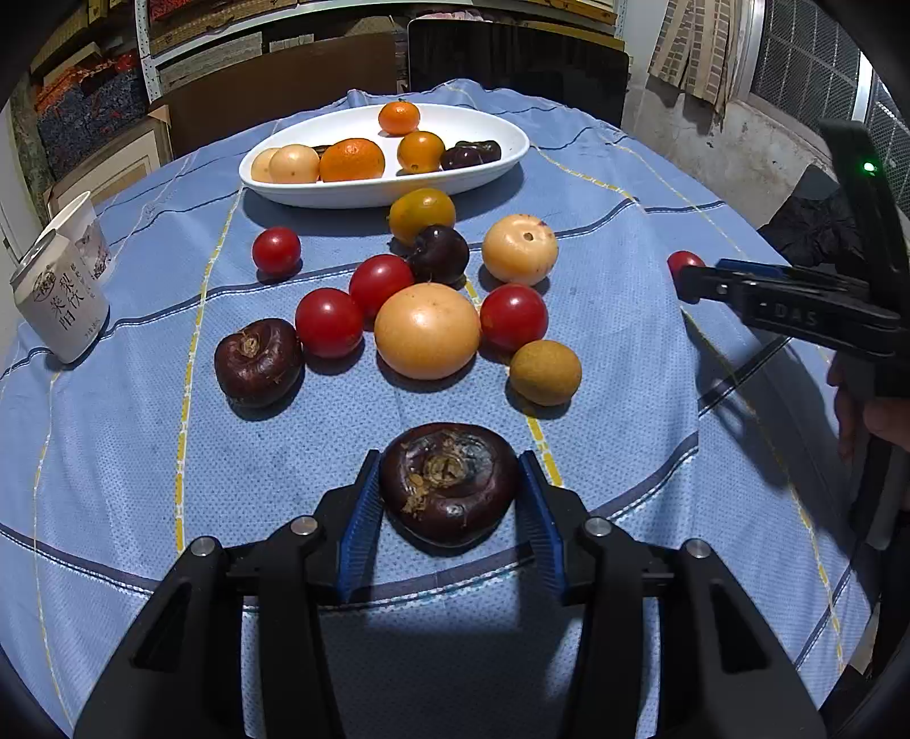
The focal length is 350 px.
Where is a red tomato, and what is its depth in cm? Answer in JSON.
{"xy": [330, 319], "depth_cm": 13.4}
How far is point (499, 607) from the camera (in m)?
0.098
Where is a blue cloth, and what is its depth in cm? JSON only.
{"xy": [671, 445], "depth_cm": 13.0}
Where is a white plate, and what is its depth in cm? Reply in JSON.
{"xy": [453, 124], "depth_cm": 31.4}
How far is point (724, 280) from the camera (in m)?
0.129
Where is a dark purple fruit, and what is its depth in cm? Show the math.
Location: (447, 478)
Opposite edges: (380, 484), (517, 484)
Span in the image = 517 - 380 = 137 px
Physical span: about 4.3 cm
Depth = focal length * physical span / span in the image = 350 * 4.3 / 137 = 11.0 cm
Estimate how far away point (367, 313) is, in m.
0.153
